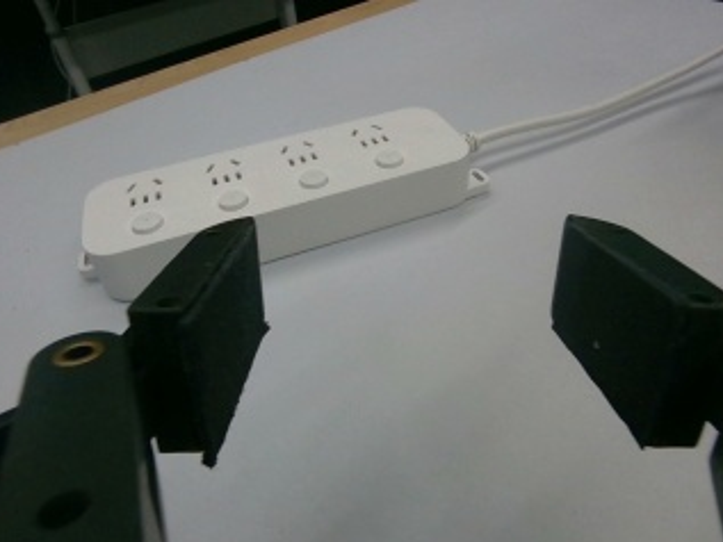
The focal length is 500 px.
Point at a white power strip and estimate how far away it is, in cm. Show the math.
Pixel: (338, 181)
Opposite edges: (84, 250), (466, 142)
Size in the image = sqrt((466 - 84)^2 + (250 - 142)^2) = 397 px
True size: about 19.8 cm
Distance = focal length * true size / size in the image = 500 * 19.8 / 397 = 24.9 cm
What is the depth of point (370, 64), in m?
0.436
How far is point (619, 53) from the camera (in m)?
0.416
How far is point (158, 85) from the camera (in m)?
0.448
